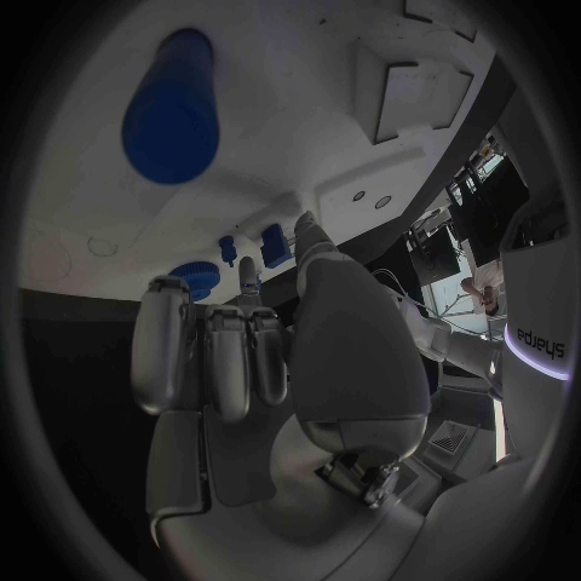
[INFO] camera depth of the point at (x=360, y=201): 14.8 centimetres
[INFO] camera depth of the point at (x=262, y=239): 14.7 centimetres
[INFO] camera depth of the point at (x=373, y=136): 6.2 centimetres
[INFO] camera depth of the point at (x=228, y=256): 13.4 centimetres
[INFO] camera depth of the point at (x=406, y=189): 15.2 centimetres
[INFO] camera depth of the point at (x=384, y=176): 11.7 centimetres
